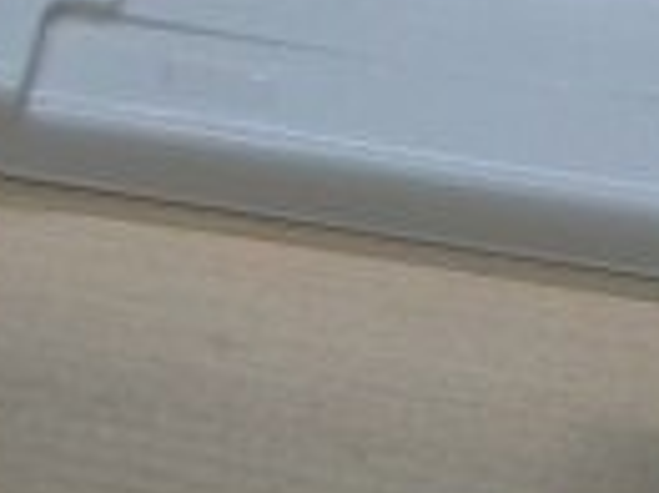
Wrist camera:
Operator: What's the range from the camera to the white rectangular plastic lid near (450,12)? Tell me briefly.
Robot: Somewhere near 13.5cm.
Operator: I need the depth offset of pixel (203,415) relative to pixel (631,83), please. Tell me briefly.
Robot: About -2.3cm.
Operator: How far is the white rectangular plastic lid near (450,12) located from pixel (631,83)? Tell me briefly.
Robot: It comes to 2.1cm.
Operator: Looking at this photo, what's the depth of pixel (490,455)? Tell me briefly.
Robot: Depth: 11.1cm.
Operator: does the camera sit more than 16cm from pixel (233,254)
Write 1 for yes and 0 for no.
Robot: 0
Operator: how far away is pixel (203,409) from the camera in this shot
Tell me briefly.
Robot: Around 10.8cm.
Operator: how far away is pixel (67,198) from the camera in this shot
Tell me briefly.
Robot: 11.9cm, roughly.
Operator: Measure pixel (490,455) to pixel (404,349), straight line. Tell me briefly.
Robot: Close to 1.4cm.
